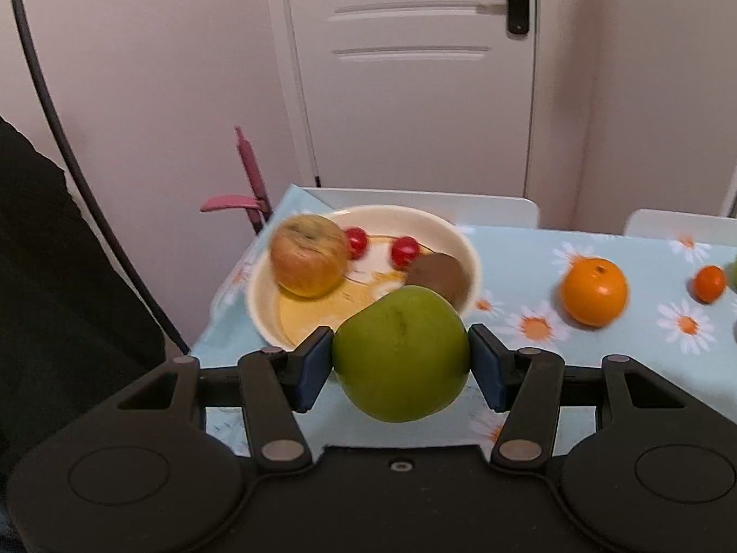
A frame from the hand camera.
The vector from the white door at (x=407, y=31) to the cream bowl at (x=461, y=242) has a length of 98.1cm.
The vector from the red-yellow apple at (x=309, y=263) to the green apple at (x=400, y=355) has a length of 21.3cm.
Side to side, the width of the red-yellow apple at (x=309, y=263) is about 7.0cm.
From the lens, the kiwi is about 32.7cm away.
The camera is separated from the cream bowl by 36.7cm.
